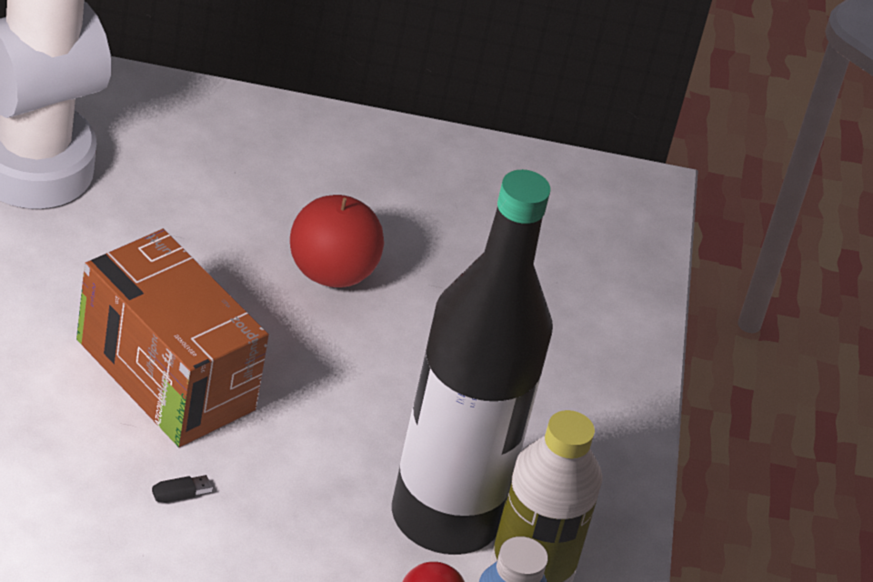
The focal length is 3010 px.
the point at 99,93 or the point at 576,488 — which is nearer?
the point at 576,488

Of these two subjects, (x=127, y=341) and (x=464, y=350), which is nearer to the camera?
(x=464, y=350)

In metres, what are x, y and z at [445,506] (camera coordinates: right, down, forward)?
(0.006, 0.141, 1.977)

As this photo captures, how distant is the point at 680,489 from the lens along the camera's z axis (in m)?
3.33

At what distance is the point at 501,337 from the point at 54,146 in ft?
1.47

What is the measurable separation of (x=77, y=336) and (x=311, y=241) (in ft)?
0.59

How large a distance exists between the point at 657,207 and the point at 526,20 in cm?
36.7

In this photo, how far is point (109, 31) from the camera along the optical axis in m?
2.66

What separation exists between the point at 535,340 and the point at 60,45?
0.44 meters

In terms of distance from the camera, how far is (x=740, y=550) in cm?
328.0

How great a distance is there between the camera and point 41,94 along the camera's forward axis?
2109 millimetres

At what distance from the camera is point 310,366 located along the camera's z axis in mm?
2113

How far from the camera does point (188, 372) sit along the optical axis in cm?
198.8

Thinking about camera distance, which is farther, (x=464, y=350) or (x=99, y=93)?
(x=99, y=93)

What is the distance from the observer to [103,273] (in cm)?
203.7

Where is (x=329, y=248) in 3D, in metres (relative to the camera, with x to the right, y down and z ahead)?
(-0.076, -0.030, 2.130)

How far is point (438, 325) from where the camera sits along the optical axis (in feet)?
6.22
